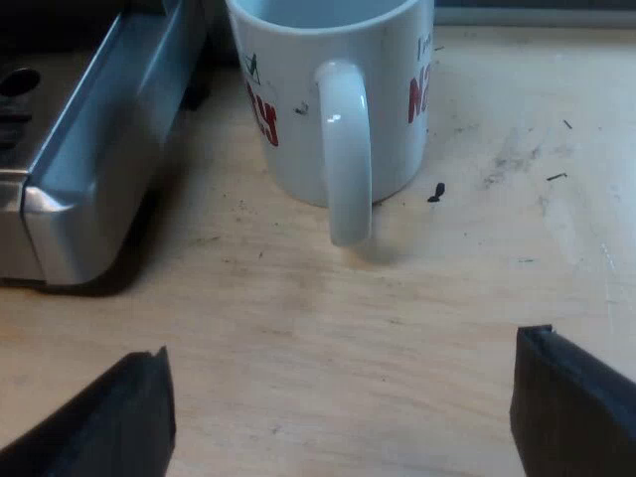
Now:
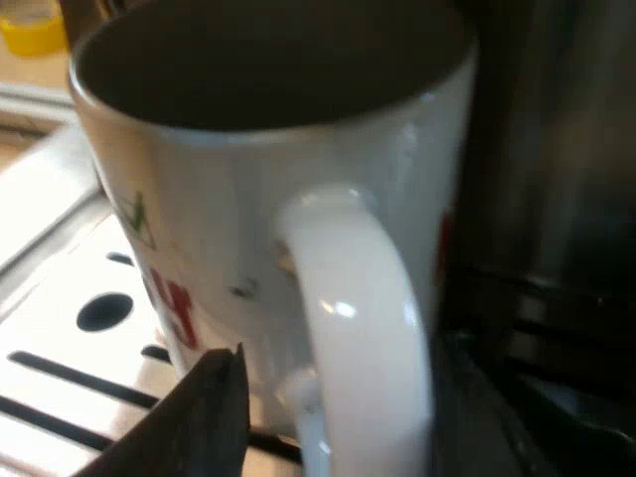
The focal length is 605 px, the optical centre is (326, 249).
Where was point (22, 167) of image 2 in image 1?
out of view
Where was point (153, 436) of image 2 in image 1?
on the gripper
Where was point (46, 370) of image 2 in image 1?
out of view
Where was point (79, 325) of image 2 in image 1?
out of view
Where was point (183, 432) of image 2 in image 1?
on the gripper
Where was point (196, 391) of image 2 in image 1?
on the gripper
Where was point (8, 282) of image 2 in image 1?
out of view
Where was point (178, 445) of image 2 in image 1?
on the gripper
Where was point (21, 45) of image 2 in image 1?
out of view
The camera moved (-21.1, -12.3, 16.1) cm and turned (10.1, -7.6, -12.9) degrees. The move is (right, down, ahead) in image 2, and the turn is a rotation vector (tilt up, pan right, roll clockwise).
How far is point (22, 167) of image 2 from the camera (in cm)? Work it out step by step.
In image 1: out of view, so can't triangulate
Depth ≈ 28.5 cm
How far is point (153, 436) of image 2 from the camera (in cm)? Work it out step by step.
In image 1: it moves with the camera, so can't triangulate
Depth ≈ 9.1 cm
